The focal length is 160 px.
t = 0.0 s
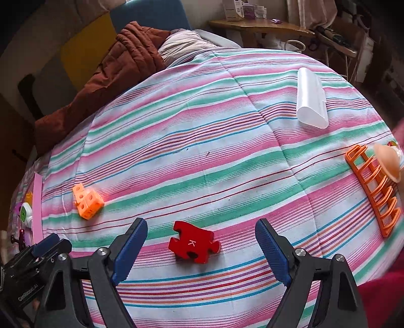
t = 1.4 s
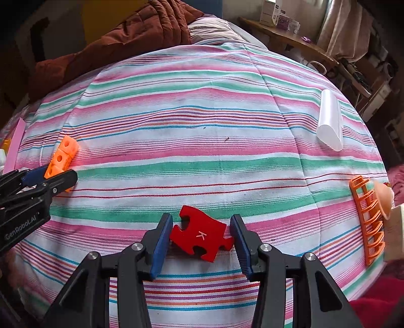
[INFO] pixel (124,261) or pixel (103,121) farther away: pixel (103,121)
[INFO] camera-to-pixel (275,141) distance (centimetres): 16.3
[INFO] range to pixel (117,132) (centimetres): 16.2
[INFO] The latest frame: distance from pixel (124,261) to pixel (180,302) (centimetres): 6.9
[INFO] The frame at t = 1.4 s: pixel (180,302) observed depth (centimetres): 9.3
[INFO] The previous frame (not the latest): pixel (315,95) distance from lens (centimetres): 16.5
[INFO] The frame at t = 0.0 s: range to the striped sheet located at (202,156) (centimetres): 18.6
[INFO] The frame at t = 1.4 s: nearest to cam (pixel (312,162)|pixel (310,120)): pixel (312,162)
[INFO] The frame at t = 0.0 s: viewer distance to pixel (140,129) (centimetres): 23.6
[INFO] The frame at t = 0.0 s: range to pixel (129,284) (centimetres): 12.9
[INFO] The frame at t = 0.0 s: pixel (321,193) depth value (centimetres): 12.9
